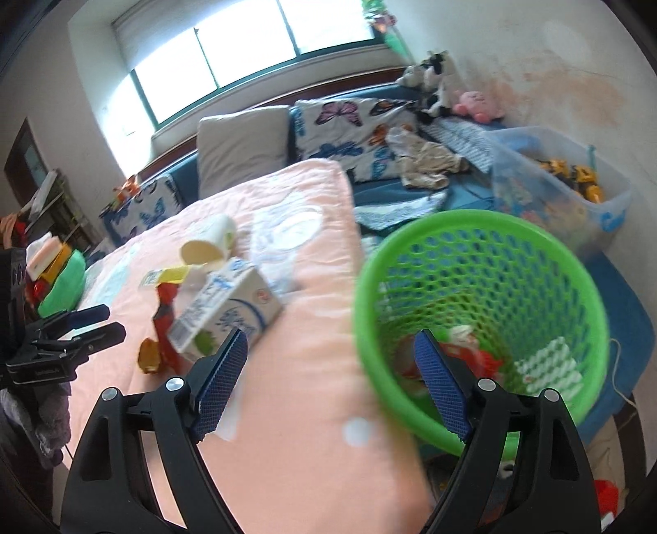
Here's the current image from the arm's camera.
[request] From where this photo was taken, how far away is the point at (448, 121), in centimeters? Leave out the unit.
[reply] 89.6
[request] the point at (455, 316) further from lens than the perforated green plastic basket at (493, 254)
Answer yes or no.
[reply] Yes
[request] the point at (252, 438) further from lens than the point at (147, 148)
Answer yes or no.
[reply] No
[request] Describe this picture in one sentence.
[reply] A robot gripper's camera looks over a pink-covered surface with a few items on it, beside a bright green basket and a blue couch with pillows under a window.
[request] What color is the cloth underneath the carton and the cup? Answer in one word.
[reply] Pink
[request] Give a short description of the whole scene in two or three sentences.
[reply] The view shows a lived-in room with a window above a blue couch that holds pillows, cloths, stuffed toys and a clear plastic bin. In front is a surface draped in a pale pink cloth with a cup, a carton and other small items on it, and a green perforated basket stands to its right. Black gripper fingers with blue ridged pads reach in from the bottom, and another black gripper is at the left edge.
